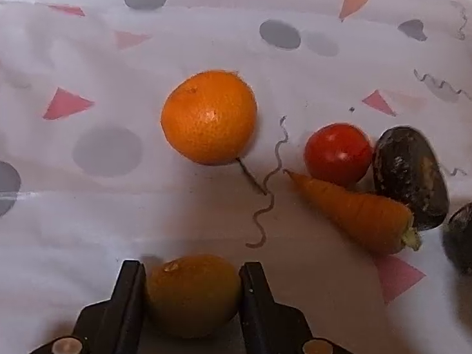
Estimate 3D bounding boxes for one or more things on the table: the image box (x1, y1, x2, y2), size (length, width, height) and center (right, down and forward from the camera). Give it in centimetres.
orange carrot: [286, 170, 421, 255], [5.9, 1.6, 1.8], [4.6, 1.4, 15.3] cm

